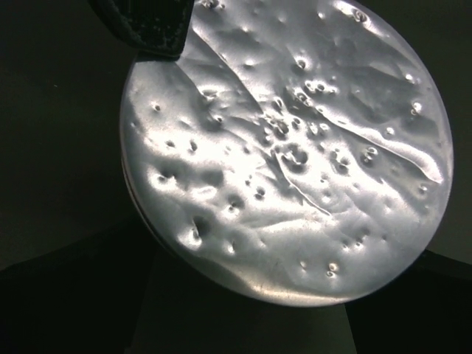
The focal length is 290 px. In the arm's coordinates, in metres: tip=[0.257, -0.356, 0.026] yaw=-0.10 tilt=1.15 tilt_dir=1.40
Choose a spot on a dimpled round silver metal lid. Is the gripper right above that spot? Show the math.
Dimpled round silver metal lid: at (287, 150)
Spot straight below the gripper: (241, 214)
Gap right in the picture ~ -0.001 m
Gap up in the picture ~ 0.002 m
Picture right, in the arm's axes = (cos(yaw), sin(yaw)) = (cos(-0.10), sin(-0.10)) = (0.995, -0.100)
Picture up, in the arm's axes = (-sin(yaw), cos(yaw)) = (0.100, 0.995)
Move = gap right * picture right + gap up * picture up = -0.001 * (0.995, -0.100) + 0.002 * (0.100, 0.995) = (-0.001, 0.002) m
New position = tip + move = (0.257, -0.356) + (-0.001, 0.002) = (0.256, -0.354) m
Length of the move = sqrt((-0.001)**2 + 0.002**2) = 0.002 m
Lined up (within 0.02 m)? 0.002 < 0.02, so yes
